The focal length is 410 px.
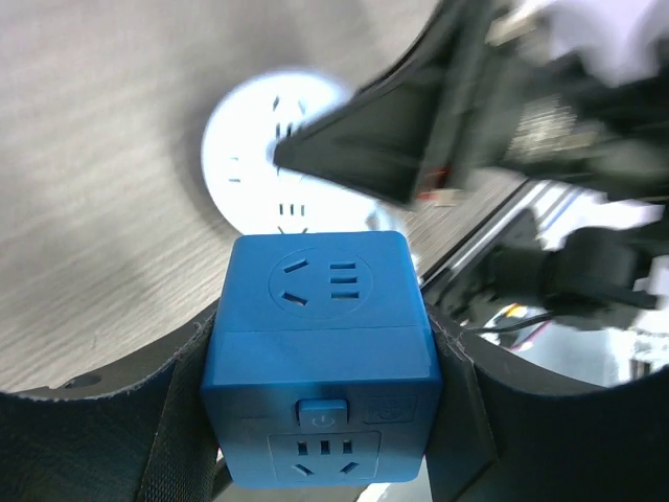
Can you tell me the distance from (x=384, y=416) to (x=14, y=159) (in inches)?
8.44

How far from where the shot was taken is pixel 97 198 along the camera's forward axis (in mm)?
222

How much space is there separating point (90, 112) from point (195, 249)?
0.308ft

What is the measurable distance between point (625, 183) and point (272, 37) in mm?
233

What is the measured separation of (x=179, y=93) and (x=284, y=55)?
0.273 ft

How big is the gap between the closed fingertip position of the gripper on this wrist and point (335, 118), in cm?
9.6

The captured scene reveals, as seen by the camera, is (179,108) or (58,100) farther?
(179,108)

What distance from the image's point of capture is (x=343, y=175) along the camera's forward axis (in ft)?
0.689

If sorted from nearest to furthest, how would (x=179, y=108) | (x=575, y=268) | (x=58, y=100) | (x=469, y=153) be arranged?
1. (x=469, y=153)
2. (x=58, y=100)
3. (x=179, y=108)
4. (x=575, y=268)

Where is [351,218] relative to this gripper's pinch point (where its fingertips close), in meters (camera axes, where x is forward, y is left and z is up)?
(0.112, -0.014, 0.041)

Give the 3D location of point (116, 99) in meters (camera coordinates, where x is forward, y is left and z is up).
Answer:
(0.225, 0.121, 0.085)

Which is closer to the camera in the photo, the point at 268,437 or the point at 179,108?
the point at 268,437

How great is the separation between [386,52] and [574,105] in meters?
0.198

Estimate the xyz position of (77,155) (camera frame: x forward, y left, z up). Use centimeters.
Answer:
(21.5, 13.7, 5.2)

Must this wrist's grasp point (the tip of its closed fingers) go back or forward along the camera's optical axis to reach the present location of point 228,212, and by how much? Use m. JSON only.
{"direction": "forward", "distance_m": 0.078}

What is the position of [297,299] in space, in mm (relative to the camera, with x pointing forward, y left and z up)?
(114, 11, -13)

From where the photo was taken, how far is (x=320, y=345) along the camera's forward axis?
0.102 m

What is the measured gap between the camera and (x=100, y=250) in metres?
0.225

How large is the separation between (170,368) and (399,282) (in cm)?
6.5

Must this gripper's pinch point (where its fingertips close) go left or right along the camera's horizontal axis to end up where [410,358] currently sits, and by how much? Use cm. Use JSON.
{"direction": "right", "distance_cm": 2.2}

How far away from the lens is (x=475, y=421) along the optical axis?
0.079 m

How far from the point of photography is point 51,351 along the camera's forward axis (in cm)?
21.4

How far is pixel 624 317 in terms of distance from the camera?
1.094ft

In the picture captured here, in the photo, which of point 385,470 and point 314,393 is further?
point 385,470

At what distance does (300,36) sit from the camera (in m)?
0.293

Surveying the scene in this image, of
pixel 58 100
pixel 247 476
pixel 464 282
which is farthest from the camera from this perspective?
pixel 464 282

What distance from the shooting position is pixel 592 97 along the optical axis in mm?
188
